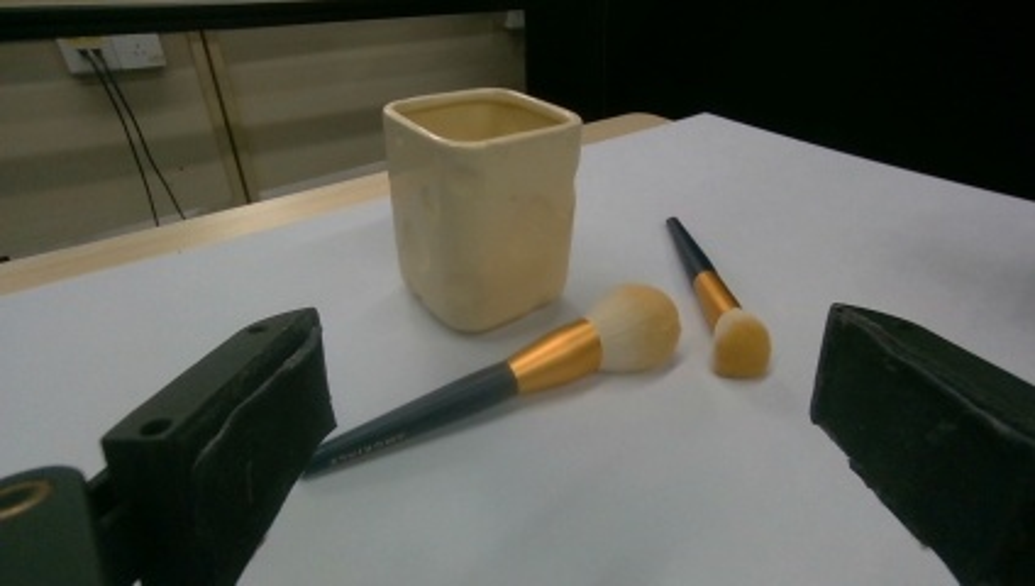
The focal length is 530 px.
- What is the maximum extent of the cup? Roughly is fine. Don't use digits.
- Fourteen centimetres.
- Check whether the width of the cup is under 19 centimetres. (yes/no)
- Yes.
